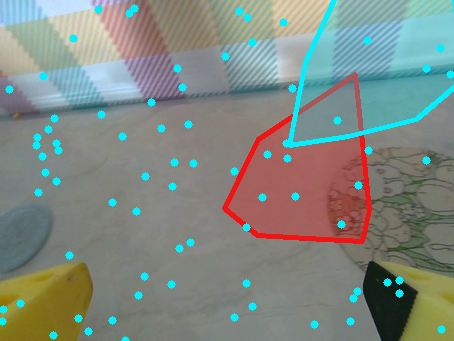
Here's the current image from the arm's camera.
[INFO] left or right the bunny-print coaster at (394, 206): right
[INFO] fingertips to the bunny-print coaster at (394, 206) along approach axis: 199 millimetres
